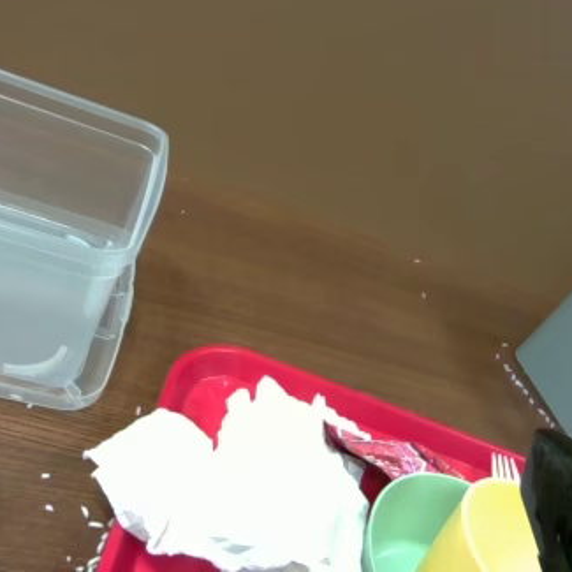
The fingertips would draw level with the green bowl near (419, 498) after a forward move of 14 centimetres.
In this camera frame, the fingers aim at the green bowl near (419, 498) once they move down.
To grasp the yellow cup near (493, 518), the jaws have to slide right.
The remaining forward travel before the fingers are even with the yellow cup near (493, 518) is 11 centimetres.
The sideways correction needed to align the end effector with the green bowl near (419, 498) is 9 centimetres to the right.
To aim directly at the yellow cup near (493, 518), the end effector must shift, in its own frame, down.
